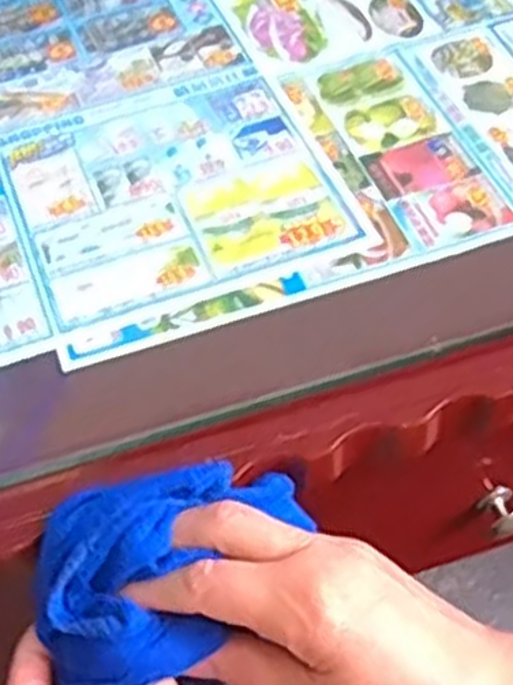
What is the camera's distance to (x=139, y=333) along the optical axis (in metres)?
0.42

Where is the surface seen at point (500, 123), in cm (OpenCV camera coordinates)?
(11.8, -10.6, 48.7)

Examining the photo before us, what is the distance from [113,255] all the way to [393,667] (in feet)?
0.72

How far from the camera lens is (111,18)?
22.33 inches

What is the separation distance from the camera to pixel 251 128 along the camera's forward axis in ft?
1.64

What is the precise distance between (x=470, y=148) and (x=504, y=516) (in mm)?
182

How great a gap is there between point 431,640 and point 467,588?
83.8 cm

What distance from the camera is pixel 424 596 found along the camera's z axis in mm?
354

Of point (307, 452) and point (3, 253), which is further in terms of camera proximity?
point (3, 253)

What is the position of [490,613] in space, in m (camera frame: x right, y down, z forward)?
(0.263, 0.305, 1.124)

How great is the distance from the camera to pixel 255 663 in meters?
0.34

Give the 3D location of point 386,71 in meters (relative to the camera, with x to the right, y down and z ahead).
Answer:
(0.067, -0.140, 0.520)

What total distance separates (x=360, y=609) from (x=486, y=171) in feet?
0.76

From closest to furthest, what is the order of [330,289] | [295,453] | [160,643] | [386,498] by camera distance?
1. [160,643]
2. [295,453]
3. [330,289]
4. [386,498]

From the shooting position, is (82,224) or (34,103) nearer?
(82,224)

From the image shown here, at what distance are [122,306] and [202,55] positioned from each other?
18.2 cm

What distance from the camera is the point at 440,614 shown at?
34.6 cm

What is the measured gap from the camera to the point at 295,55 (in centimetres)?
53.5

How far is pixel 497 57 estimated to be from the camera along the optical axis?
0.52 m

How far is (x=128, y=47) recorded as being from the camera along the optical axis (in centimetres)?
54.9

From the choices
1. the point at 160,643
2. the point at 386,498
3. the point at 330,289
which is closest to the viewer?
the point at 160,643

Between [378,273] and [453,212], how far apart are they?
0.05 m
